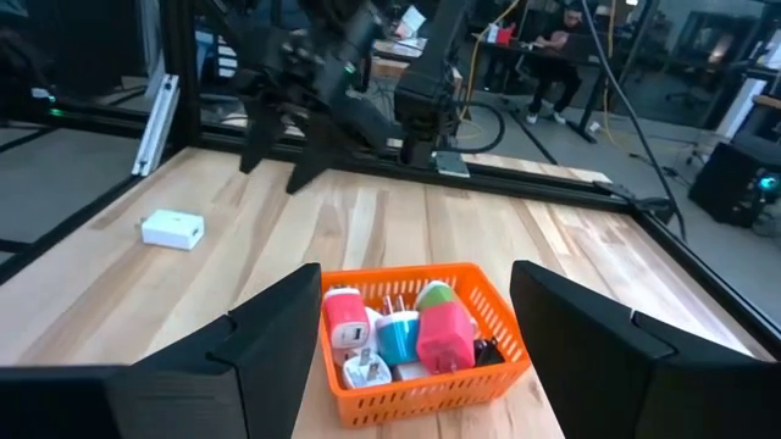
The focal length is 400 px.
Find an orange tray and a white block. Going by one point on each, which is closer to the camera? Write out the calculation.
Orange tray: pixel (378, 404), depth ≈ 25.4 cm
White block: pixel (172, 229), depth ≈ 39.4 cm
Depths: 25.4 < 39.4
Closer to the camera: orange tray
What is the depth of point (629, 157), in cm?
345.5
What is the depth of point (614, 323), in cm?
6.9
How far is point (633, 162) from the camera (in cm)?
337.2
